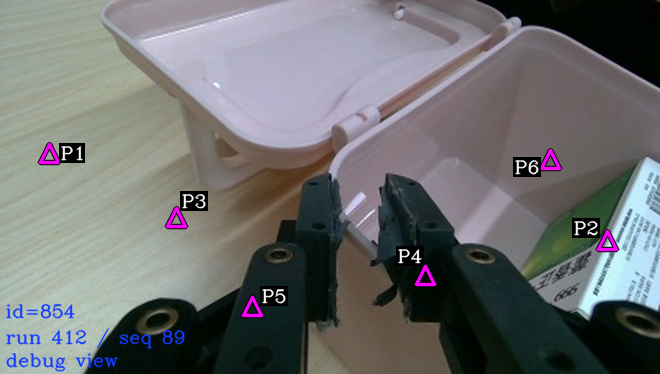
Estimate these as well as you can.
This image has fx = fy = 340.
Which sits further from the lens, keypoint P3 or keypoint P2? Keypoint P3
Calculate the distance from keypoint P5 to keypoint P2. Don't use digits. Eighteen centimetres
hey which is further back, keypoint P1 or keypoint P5 Keypoint P1
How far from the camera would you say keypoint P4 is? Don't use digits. Eight centimetres
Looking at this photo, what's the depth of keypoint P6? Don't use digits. Twenty-six centimetres
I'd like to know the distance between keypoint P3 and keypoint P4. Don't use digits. Twenty centimetres
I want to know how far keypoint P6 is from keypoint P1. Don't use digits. Thirty-seven centimetres
